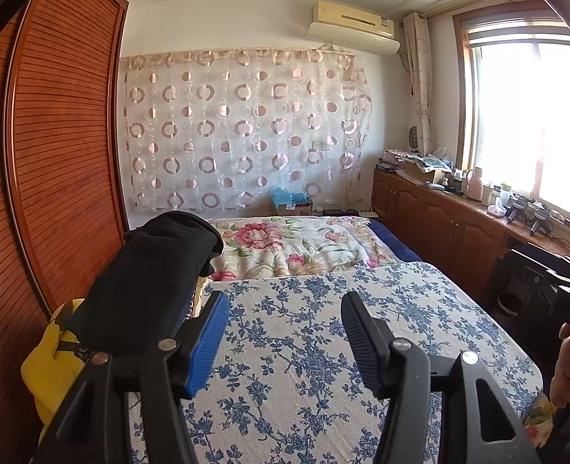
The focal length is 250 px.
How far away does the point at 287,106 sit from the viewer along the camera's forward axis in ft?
6.178

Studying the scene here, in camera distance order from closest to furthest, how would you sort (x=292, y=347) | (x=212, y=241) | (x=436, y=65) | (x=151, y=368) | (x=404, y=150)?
(x=151, y=368) → (x=292, y=347) → (x=212, y=241) → (x=436, y=65) → (x=404, y=150)

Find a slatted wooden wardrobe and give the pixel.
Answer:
(61,148)

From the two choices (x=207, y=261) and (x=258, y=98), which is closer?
(x=207, y=261)

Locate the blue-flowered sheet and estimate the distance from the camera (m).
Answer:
(308,367), 0.307 m

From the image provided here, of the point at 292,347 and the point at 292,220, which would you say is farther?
the point at 292,220

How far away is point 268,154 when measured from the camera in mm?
2032

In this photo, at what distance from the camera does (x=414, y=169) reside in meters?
1.713

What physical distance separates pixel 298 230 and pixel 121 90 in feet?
6.311

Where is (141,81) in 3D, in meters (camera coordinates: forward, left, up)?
(1.507, 1.212, 1.276)

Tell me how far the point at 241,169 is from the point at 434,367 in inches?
82.77

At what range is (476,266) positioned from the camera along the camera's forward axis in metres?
1.147

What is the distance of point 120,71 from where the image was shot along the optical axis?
140.9 cm

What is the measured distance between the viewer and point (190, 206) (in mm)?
2063

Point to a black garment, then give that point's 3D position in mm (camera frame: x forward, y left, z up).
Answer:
[149,284], at (294, 187, -71)

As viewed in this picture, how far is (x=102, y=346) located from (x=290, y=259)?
2.975 ft

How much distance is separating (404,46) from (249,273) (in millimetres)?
2466

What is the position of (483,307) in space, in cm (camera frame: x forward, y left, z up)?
(110.9, -125.6, -47.4)

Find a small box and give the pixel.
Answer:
(295, 208)

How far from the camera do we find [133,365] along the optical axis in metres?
0.062

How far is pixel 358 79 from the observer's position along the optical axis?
1856 mm
